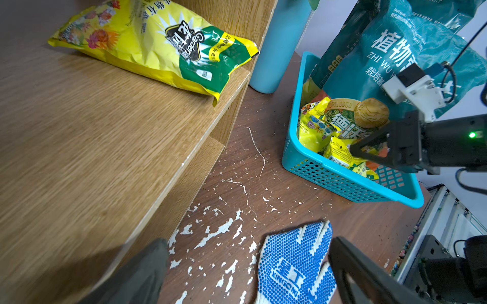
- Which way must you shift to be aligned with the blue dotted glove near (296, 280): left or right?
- right
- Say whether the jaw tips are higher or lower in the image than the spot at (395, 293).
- higher
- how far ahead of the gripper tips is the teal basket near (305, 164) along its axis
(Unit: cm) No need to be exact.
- roughly 21 centimeters
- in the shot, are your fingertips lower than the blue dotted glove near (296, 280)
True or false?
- false
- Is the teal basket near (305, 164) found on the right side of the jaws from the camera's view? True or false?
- true
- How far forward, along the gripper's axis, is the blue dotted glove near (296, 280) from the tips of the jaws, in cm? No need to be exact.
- roughly 8 centimeters
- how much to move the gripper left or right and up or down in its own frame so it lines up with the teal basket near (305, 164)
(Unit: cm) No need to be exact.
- right 11 centimeters and down 8 centimeters
